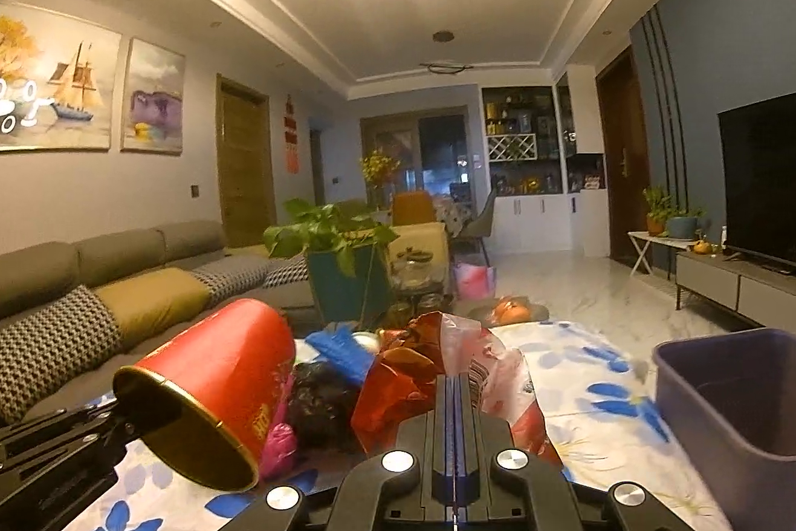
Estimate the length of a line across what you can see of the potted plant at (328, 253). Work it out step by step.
Actual span ≈ 24.5 cm
Endpoints: (323, 321), (333, 204)
Span in the image = √((333 − 323)² + (321 − 204)²) = 117 px
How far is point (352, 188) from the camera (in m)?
5.095
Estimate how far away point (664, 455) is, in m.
0.253
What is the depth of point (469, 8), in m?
2.743
